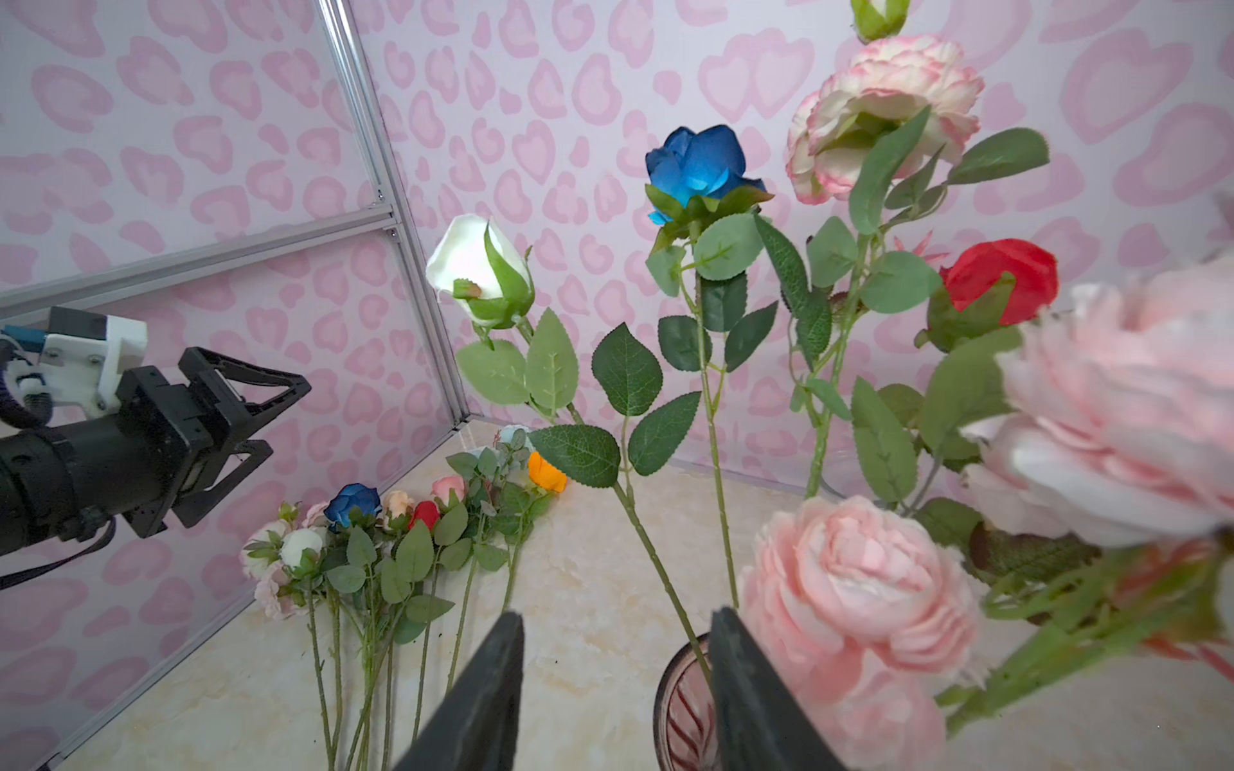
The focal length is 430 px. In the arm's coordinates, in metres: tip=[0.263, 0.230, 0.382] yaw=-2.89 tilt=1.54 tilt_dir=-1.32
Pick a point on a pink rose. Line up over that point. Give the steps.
Pink rose: at (906, 73)
Spot straight below the gripper: below the image
Gap right in the image ≈ 0.149 m
Gap up in the image ≈ 0.172 m
Image right, in the arm's axes = (cos(yaw), sin(yaw)) = (cos(-2.89), sin(-2.89)) = (-0.969, -0.249)
Image up, in the arm's axes = (-sin(yaw), cos(yaw)) = (0.249, -0.969)
Move = gap right × image right + gap up × image up = 0.149 × (-0.969, -0.249) + 0.172 × (0.249, -0.969) = (-0.102, -0.204) m
New position = tip + move = (0.263, 0.230) + (-0.102, -0.204) = (0.161, 0.026) m
Length of the move = √((-0.102)² + (-0.204)²) = 0.228 m
Lined up already (within 0.02 m)? 0.228 ≥ 0.02, so no
